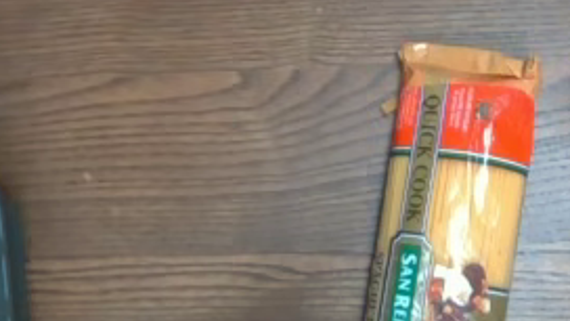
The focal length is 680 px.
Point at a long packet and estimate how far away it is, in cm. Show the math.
Location: (439, 288)
Opposite edges: (368, 299), (504, 319)
Size in pixels = √((504 − 368)² + (319 − 299)²) = 137 px
Real size ≈ 8.3 cm
Depth = focal length × real size ÷ size in pixels = 680 × 8.3 ÷ 137 = 41.2 cm
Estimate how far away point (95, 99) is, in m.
0.460
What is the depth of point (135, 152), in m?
0.455
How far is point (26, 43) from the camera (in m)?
0.466
